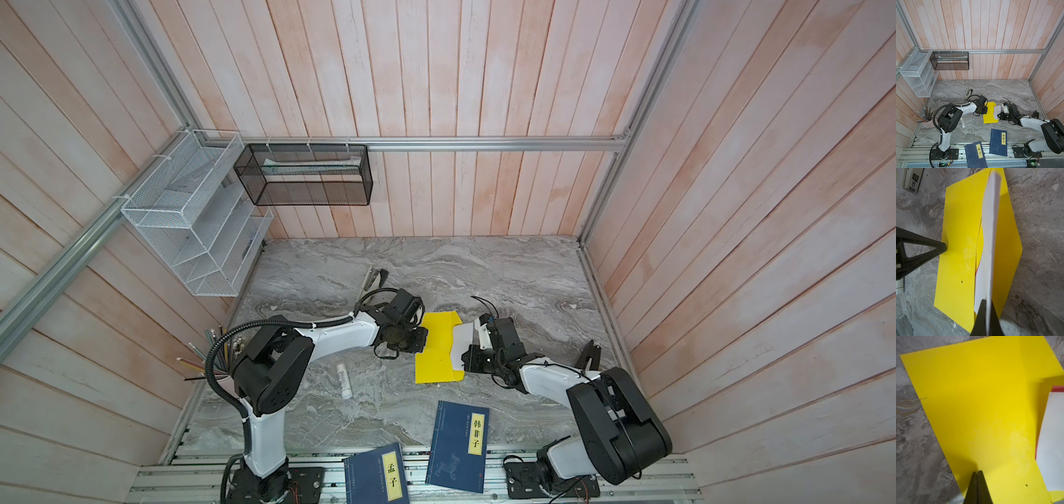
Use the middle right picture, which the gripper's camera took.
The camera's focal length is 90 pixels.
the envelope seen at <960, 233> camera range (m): 0.158
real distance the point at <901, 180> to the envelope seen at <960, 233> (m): 0.267
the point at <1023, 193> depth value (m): 0.102
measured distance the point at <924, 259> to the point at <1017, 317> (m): 0.153
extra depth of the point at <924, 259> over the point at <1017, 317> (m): 0.061
